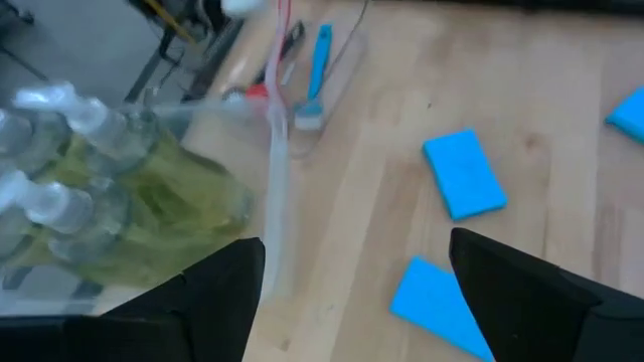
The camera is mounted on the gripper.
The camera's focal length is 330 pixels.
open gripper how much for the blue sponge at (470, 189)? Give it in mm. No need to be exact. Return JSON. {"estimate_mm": 62}
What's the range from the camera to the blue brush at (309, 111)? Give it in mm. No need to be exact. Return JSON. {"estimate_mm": 430}
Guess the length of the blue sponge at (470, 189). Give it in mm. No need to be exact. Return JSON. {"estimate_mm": 102}
